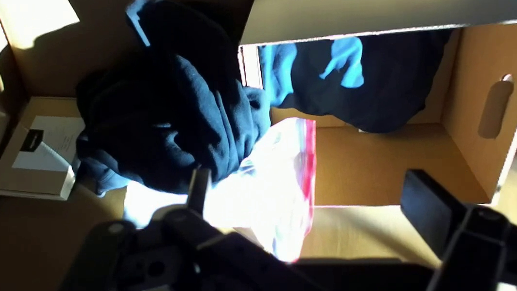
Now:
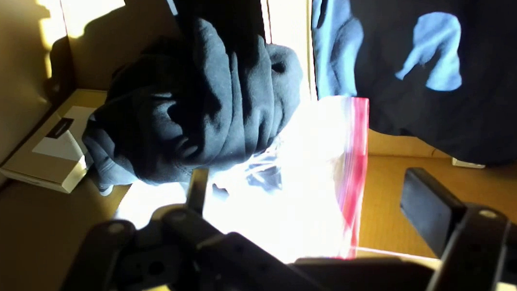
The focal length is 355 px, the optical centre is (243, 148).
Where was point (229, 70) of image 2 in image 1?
[217, 106]
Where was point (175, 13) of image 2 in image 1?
[147, 45]
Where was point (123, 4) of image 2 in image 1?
[76, 20]
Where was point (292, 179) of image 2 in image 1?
[262, 171]
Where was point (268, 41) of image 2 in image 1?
[244, 85]
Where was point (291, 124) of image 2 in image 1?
[263, 137]
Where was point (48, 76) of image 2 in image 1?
[1, 89]
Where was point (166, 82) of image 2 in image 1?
[156, 111]
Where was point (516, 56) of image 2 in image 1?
[396, 64]
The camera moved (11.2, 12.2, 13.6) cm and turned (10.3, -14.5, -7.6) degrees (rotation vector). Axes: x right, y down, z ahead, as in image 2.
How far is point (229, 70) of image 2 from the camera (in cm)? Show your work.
Same point in image 1: (217, 106)
Lens distortion: small
With the camera's turn undone = (217, 106) rotated by (-10.3, 14.5, 7.6) degrees = (309, 173)
Shift in y = 173 - 70 = 103 px
Pixels from centre = 173 - 148 = 25 px
Depth = (focal length * move down - pixels from centre * move ahead) / shift = (355 * 12.2 - 25 * 13.6) / 103 = (4331 - 340) / 103 = 3991 / 103 = 38.7 cm
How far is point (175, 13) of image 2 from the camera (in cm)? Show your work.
Same point in image 1: (147, 45)
Lens distortion: small
With the camera's turn undone = (147, 45) rotated by (-10.3, 14.5, 7.6) degrees = (250, 108)
Shift in y = 108 - 13 = 95 px
Pixels from centre = 108 - 148 = -40 px
Depth = (focal length * move down - pixels from centre * move ahead) / shift = (355 * 12.2 - (-40) * 13.6) / 95 = (4331 - (-544)) / 95 = 4875 / 95 = 51.3 cm
